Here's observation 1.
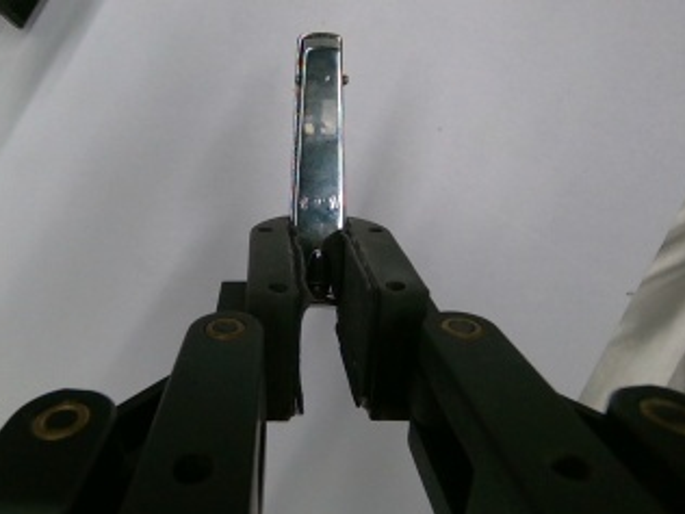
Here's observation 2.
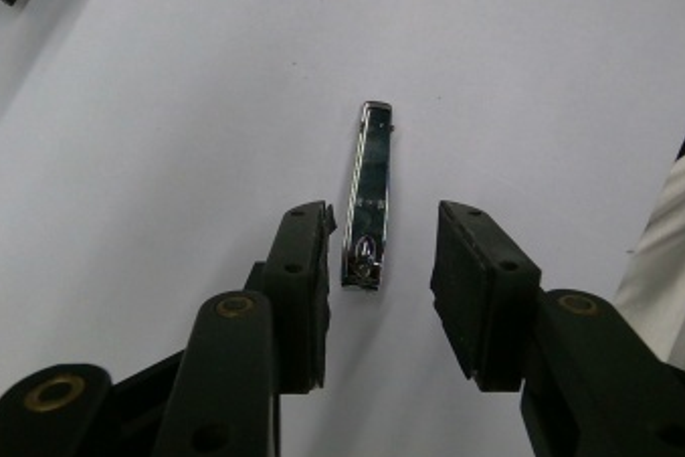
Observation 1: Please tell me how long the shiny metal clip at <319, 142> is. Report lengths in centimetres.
4.3 centimetres
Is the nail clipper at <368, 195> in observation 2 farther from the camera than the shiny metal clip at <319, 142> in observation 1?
Yes
